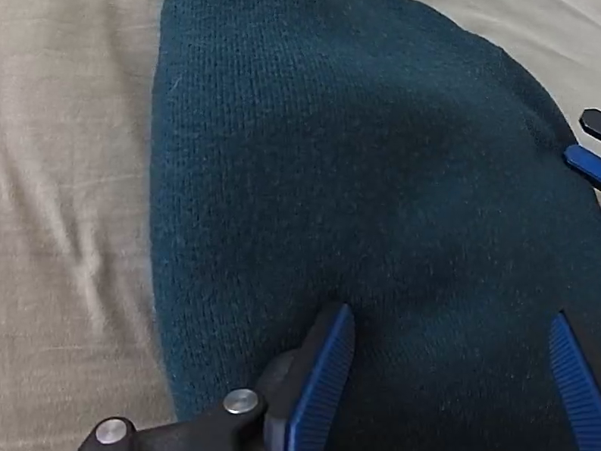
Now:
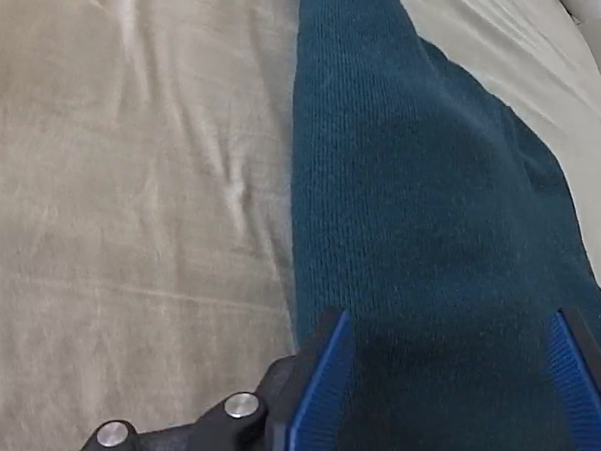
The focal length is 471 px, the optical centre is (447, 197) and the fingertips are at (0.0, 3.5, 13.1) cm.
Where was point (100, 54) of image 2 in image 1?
out of view
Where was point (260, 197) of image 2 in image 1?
[126, 268]
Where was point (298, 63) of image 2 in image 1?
[154, 63]
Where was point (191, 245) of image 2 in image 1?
[30, 368]
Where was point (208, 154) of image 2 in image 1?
[47, 226]
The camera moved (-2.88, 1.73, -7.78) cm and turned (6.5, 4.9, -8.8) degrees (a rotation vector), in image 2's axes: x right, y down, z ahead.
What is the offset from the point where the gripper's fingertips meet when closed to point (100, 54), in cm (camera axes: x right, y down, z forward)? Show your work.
Same point in image 1: out of view, so can't triangulate
Depth by eye ~ 12.9 cm
Right of the camera ~ -12.5 cm
Down from the camera ~ -5.1 cm
Offset = (right, down, depth) - fingertips = (-12.5, -5.1, 12.9) - (0.0, 3.5, 13.1) = (-12.5, -8.6, -0.2) cm
If I closed now, would that point be between the fingertips? no
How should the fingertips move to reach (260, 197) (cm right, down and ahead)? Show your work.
Same point in image 1: (126, 268)
Lens distortion: too large to triangulate
Depth by eye ~ 17.4 cm
Right of the camera ~ -7.3 cm
Down from the camera ~ 0.0 cm
Offset = (right, down, depth) - fingertips = (-7.3, 0.0, 17.4) - (0.0, 3.5, 13.1) = (-7.3, -3.5, 4.3) cm
If I closed now, would that point be between the fingertips? no
